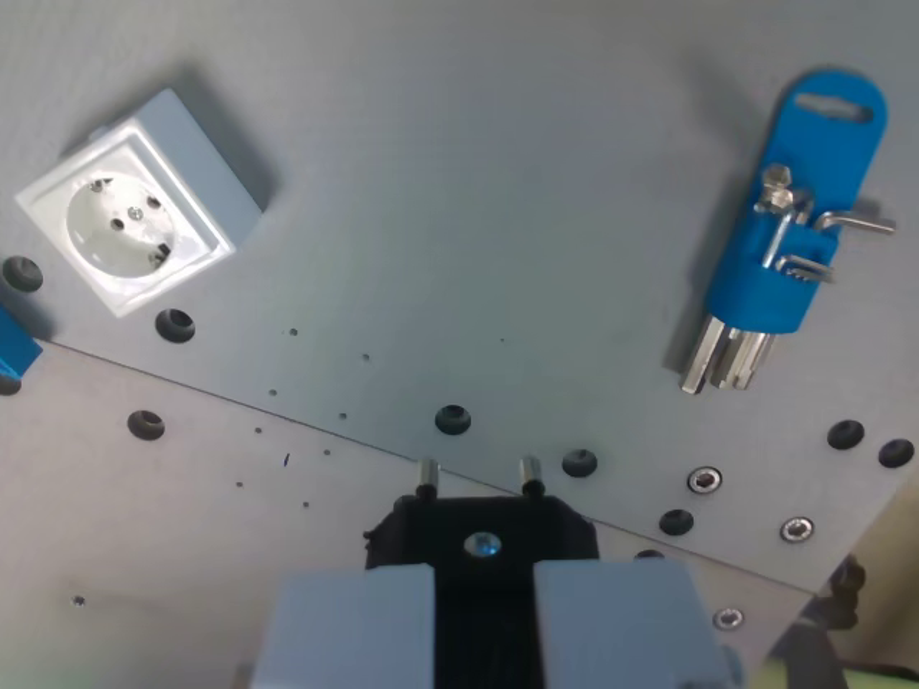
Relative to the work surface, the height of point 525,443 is 0.0 cm.
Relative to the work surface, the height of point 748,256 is 1.8 cm.
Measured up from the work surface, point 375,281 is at 0.0 cm.
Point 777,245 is 2.3 cm above the work surface.
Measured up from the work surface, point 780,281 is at 2.1 cm.
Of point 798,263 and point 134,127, point 134,127 is higher.
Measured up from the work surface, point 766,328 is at 2.1 cm.
